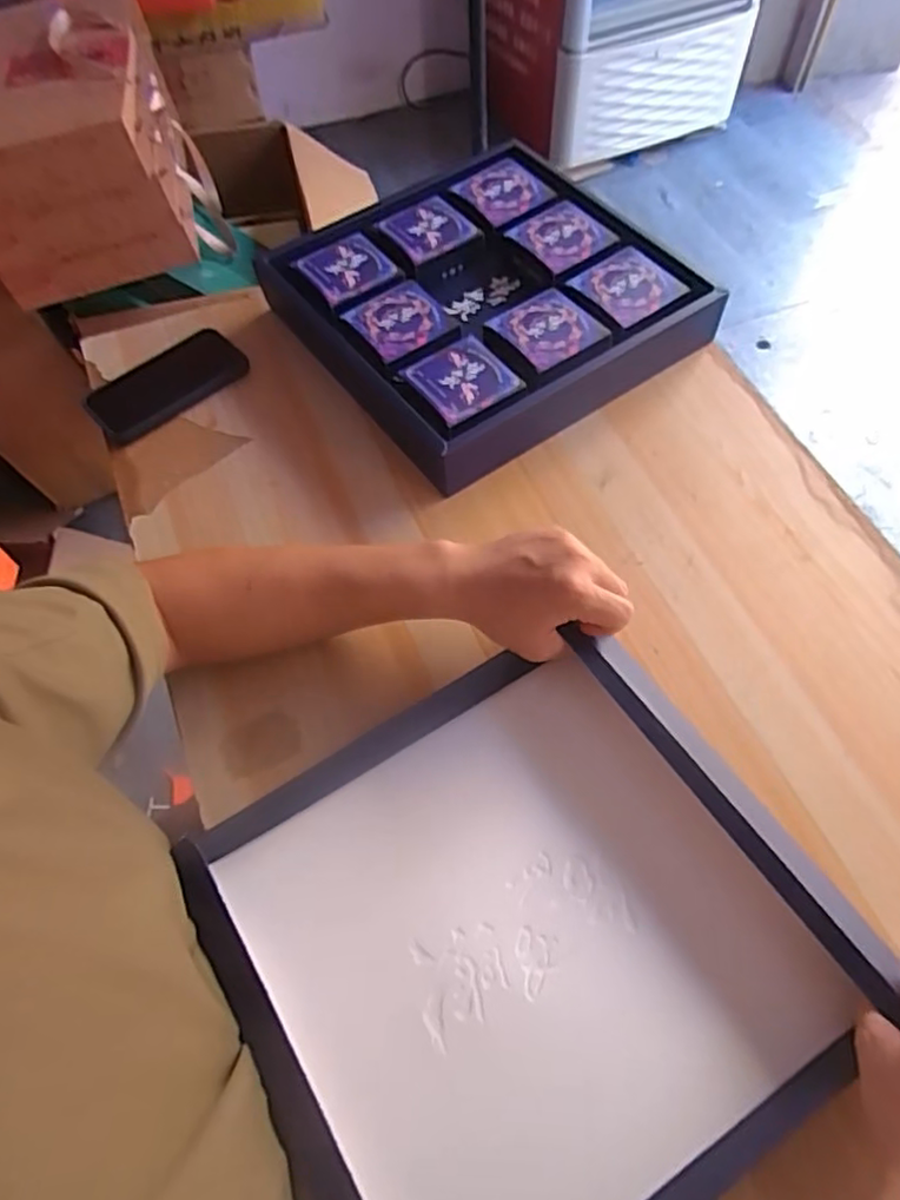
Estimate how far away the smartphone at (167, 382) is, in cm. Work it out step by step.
Opposite edges: (98, 426), (236, 346)
True span parallel to the image plane ≈ 16.1 cm
Apparent span = √((236 − 98)² + (426 − 346)²) = 160 px
Focal length ≈ 680 px
Distance from the camera = focal length × true span ÷ apparent span = 680 × 16.1 ÷ 160 = 68.4 cm
